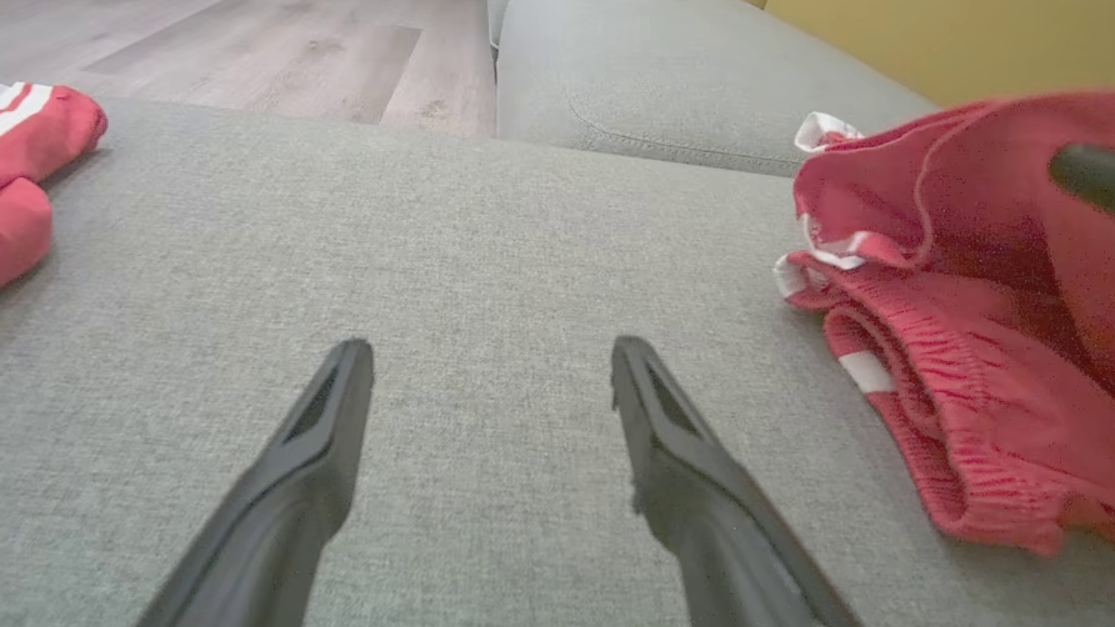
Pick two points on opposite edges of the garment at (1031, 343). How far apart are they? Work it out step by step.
Real size ≈ 12.5 cm
Endpoints: (1031, 96), (1031, 551)
Size in pixels = 551 - 96 = 455 px
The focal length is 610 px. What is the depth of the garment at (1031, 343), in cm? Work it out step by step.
Depth = focal length * real size / size in pixels = 610 * 12.5 / 455 = 16.8 cm
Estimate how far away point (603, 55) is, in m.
0.721
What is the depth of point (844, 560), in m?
0.164
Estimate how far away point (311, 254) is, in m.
0.246
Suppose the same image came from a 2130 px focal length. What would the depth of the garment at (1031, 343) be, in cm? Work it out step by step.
Depth = focal length * real size / size in pixels = 2130 * 12.5 / 455 = 58.5 cm
